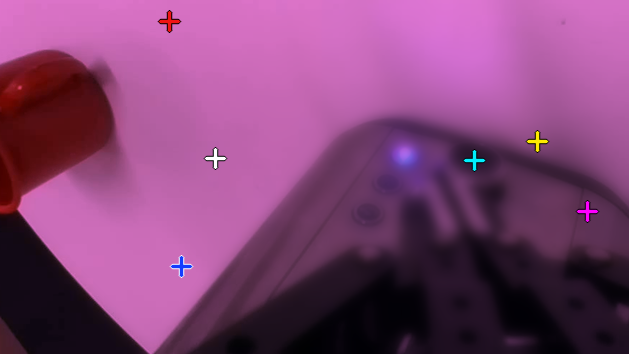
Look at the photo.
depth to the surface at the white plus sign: 0.352 m
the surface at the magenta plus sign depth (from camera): 0.196 m
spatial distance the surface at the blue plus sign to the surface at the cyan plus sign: 0.314 m
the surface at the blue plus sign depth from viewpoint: 0.448 m
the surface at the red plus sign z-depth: 0.309 m
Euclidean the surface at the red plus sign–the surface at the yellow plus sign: 0.214 m
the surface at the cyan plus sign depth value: 0.200 m
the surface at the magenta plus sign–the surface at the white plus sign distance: 0.232 m
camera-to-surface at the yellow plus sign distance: 0.226 m
